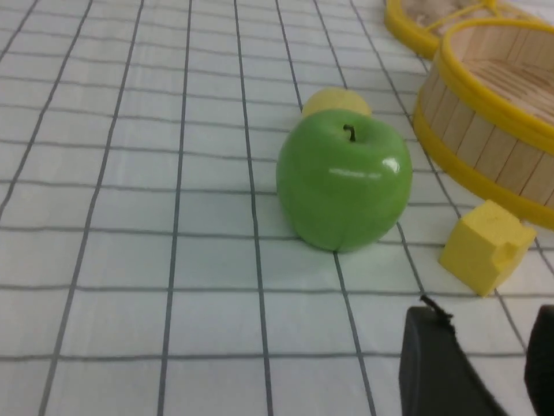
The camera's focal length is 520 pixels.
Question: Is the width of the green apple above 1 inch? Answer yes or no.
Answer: Yes.

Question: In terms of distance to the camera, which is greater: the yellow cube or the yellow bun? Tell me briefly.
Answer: the yellow bun

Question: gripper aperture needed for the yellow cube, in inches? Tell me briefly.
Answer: 1.6 inches wide.

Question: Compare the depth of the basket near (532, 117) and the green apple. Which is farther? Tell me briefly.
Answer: The basket, I'd say.

